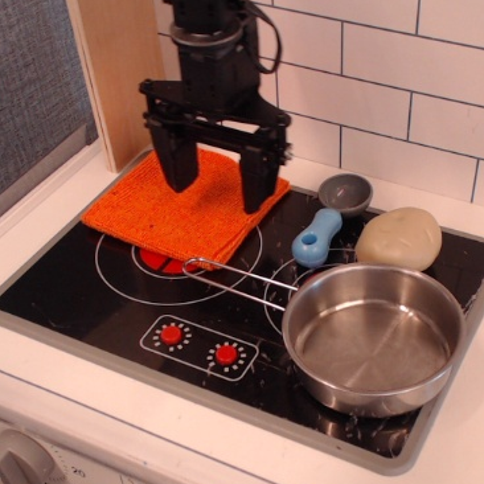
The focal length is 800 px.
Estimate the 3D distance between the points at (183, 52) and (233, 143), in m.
0.061
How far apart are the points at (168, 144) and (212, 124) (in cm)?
3.0
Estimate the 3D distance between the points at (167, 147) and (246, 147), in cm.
5.7
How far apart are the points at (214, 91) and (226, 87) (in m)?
0.007
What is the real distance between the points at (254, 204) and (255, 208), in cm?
0.3
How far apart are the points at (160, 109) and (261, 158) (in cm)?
7.5
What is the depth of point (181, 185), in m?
0.525
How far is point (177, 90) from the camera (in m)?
0.486
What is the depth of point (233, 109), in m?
0.470
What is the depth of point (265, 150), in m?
0.469
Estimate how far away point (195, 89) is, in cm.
46.2
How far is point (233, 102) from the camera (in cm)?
47.0
